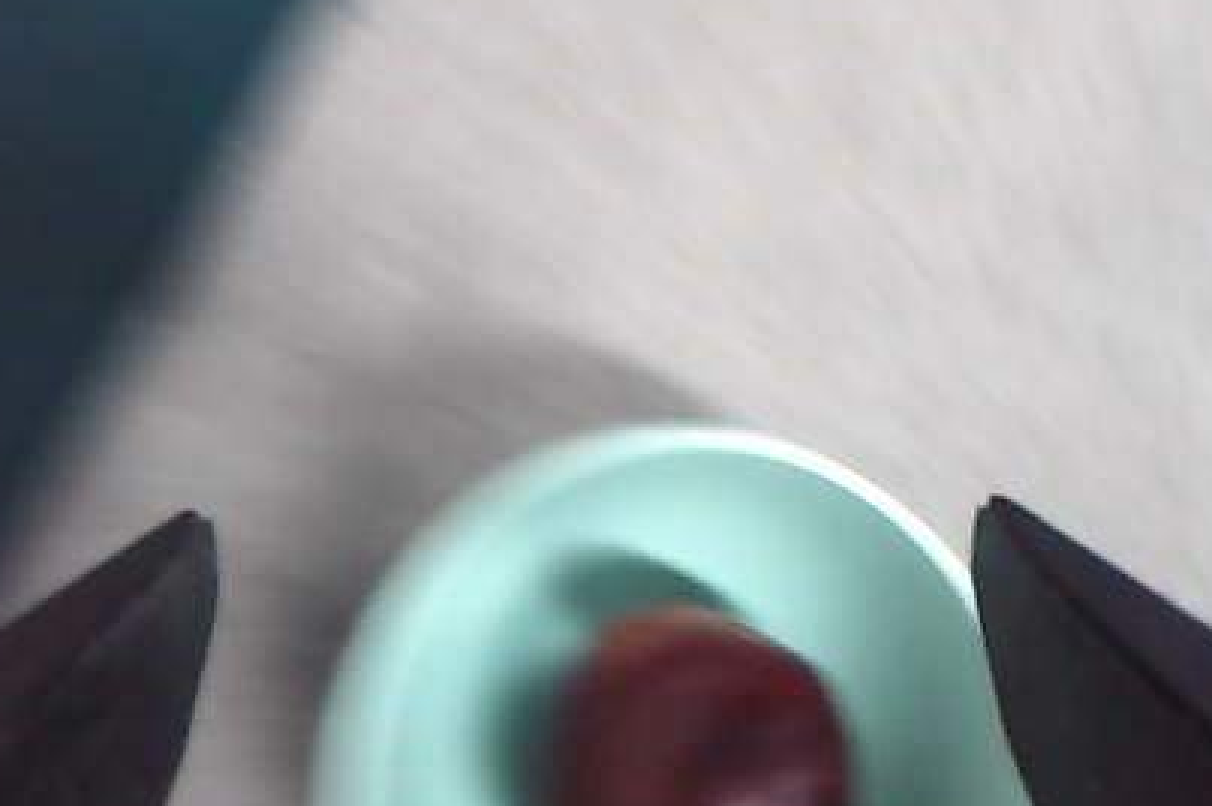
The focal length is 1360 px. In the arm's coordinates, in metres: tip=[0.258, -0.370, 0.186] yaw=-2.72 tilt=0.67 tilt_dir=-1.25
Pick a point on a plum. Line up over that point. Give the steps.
Plum: pixel (702, 762)
Going straight down, the gripper lands at: (543, 603)
Gap right in the picture ≈ 0.025 m
Gap up in the picture ≈ -0.027 m
Picture right, in the arm's axes = (cos(yaw), sin(yaw)) = (cos(-2.72), sin(-2.72)) = (-0.912, -0.409)
Picture up, in the arm's axes = (-sin(yaw), cos(yaw)) = (0.409, -0.912)
Move = gap right * picture right + gap up * picture up = 0.025 * (-0.912, -0.409) + (-0.027) * (0.409, -0.912) = (-0.034, 0.014) m
New position = tip + move = (0.258, -0.370) + (-0.034, 0.014) = (0.224, -0.356) m
Length of the move = sqrt((-0.034)^2 + 0.014^2) = 0.037 m
Lined up before moving (within 0.02 m)? 0.037 >= 0.02, so no
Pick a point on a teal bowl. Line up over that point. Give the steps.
Teal bowl: pixel (615, 521)
Going straight down, the gripper lands at: (543, 603)
Gap right in the picture ≈ 0.015 m
Gap up in the picture ≈ 0.015 m
Picture right, in the arm's axes = (cos(yaw), sin(yaw)) = (cos(-2.72), sin(-2.72)) = (-0.912, -0.409)
Picture up, in the arm's axes = (-sin(yaw), cos(yaw)) = (0.409, -0.912)
Move = gap right * picture right + gap up * picture up = 0.015 * (-0.912, -0.409) + 0.015 * (0.409, -0.912) = (-0.008, -0.020) m
New position = tip + move = (0.258, -0.370) + (-0.008, -0.020) = (0.250, -0.390) m
Length of the move = sqrt((-0.008)^2 + (-0.020)^2) = 0.022 m
Lined up before moving (within 0.02 m)? 0.022 >= 0.02, so no
